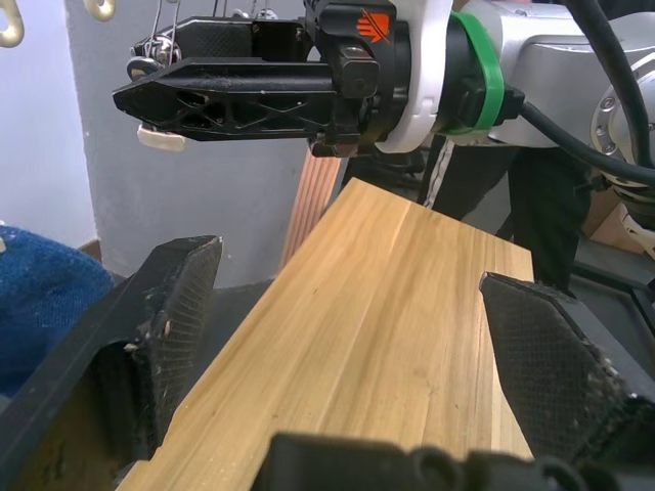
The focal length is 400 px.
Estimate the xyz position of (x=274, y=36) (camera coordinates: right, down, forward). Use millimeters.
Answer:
(-21, -80, 155)

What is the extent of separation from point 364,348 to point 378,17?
29.8 centimetres

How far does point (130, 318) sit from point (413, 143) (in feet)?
0.39

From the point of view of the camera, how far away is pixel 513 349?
0.09 meters

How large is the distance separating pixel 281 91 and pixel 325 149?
34 millimetres

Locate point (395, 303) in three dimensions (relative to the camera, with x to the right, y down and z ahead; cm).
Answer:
(7.1, 6.1, 42.8)

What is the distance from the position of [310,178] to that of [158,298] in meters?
0.49

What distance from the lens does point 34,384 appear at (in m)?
0.05

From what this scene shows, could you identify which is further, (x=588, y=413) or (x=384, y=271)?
(x=384, y=271)

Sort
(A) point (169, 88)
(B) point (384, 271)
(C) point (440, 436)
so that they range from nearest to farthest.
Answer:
(A) point (169, 88) → (C) point (440, 436) → (B) point (384, 271)

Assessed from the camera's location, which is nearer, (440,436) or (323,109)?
(323,109)

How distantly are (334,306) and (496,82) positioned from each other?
30.5cm

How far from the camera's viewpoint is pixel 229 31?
5.93 inches

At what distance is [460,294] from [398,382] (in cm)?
14.6

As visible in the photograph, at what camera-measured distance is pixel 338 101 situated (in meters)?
0.13

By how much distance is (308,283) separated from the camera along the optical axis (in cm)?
43.5

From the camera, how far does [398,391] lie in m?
0.34

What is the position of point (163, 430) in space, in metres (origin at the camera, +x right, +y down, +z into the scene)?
(-0.028, 0.031, 0.067)

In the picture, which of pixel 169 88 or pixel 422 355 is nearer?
pixel 169 88

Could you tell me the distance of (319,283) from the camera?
437mm

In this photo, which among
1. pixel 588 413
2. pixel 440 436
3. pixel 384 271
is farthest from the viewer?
pixel 384 271

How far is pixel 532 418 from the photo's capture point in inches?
3.04

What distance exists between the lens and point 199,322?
82 millimetres
